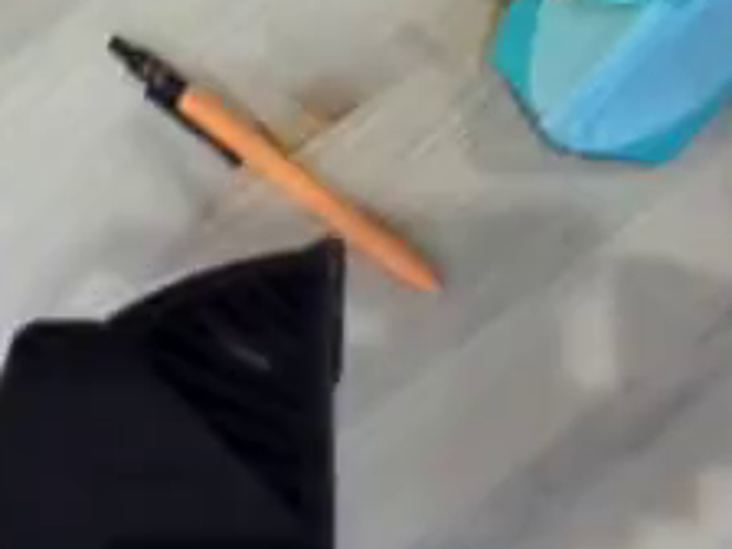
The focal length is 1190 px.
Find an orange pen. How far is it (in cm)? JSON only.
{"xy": [197, 109], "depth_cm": 41.8}
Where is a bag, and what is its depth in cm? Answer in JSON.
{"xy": [648, 21], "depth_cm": 34.7}
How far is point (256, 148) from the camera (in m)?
0.417
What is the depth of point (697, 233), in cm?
42.7
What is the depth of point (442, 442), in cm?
41.6
